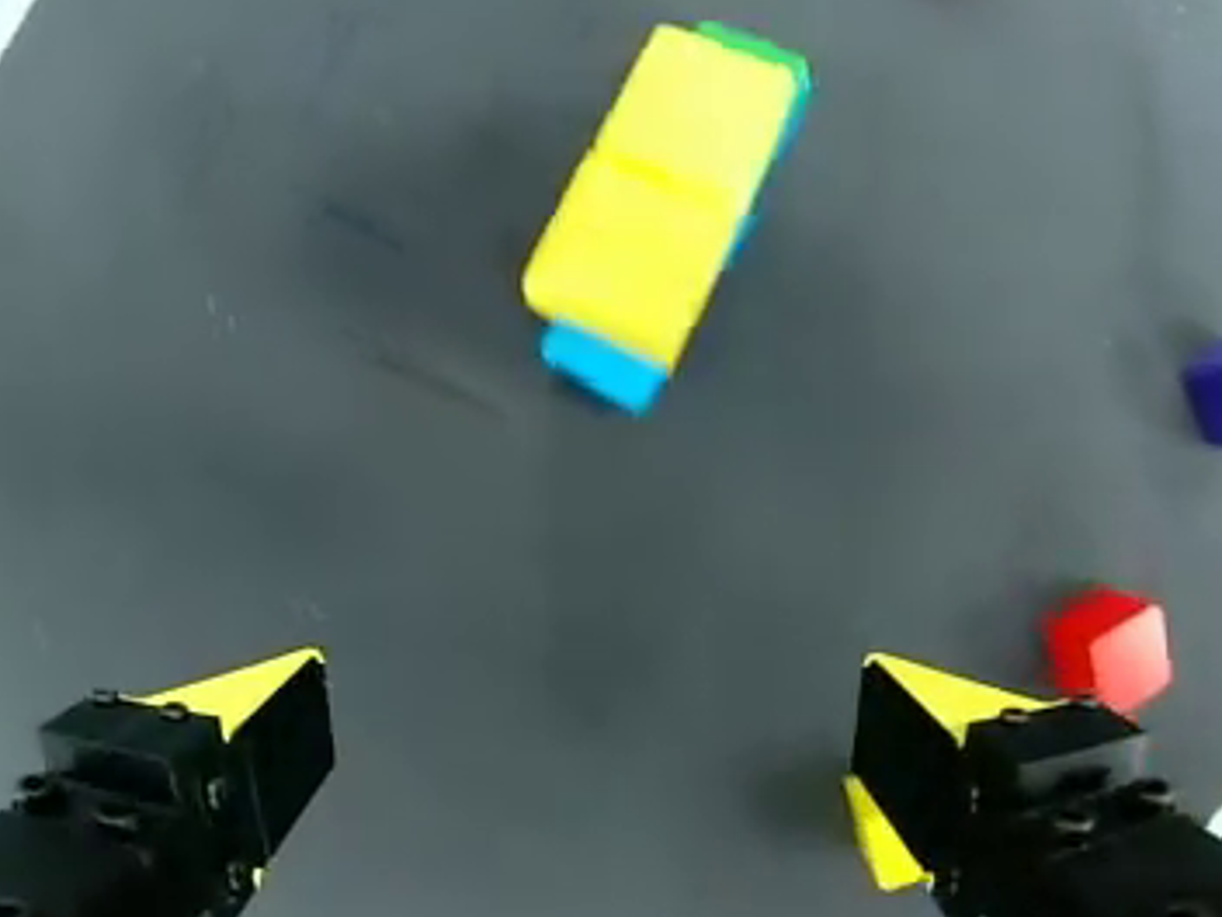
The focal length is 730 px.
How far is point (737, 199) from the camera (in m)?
0.13
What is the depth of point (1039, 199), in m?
0.21
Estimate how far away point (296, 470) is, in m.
0.23
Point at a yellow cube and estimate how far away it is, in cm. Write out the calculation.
Position in the image: (630, 258)
Endpoints: (551, 224), (707, 300)
Span in the image = sqrt((707 - 551)**2 + (300 - 224)**2) = 174 px
Real span ~ 3.2 cm
Distance = focal length * real span / span in the image = 730 * 3.2 / 174 = 13.4 cm
